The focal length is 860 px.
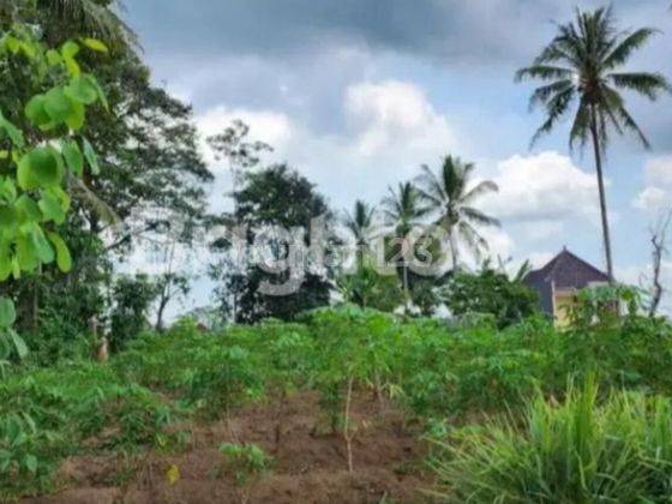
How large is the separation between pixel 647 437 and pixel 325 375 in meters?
1.88

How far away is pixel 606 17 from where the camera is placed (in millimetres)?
20877

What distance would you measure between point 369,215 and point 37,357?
1457 cm

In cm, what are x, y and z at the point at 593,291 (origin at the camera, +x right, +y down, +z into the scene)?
(132, 20, 442)

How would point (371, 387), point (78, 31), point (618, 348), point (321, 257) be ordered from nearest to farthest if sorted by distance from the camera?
point (618, 348)
point (371, 387)
point (78, 31)
point (321, 257)

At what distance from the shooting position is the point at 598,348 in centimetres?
436

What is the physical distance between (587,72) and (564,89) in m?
0.65

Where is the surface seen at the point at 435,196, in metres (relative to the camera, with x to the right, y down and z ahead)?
(3.07, -1.73, 26.63)

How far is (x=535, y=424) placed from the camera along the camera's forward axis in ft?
9.57

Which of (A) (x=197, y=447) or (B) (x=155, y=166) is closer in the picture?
(A) (x=197, y=447)

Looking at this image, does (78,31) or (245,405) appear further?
(78,31)

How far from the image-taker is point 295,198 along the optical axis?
20.8 m

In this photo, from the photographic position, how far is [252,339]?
213 inches

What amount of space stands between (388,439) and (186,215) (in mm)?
14209

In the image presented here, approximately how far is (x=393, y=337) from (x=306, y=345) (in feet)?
1.54

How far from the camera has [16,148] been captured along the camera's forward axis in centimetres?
155

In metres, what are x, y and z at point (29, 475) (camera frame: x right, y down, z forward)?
(-1.24, 0.90, 3.44)

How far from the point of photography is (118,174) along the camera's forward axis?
1575cm

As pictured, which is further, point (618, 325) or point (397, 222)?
point (397, 222)

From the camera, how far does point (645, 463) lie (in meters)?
2.78

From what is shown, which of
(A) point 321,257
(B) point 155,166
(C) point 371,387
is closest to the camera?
(C) point 371,387

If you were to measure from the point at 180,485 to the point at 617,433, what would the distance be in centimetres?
184

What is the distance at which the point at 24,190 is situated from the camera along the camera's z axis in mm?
1454
